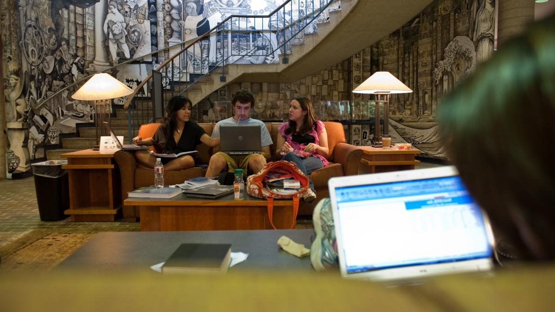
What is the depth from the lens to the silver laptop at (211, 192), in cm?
253.9
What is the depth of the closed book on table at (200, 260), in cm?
95.4
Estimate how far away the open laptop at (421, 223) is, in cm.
86.9
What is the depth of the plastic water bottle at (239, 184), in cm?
252.3
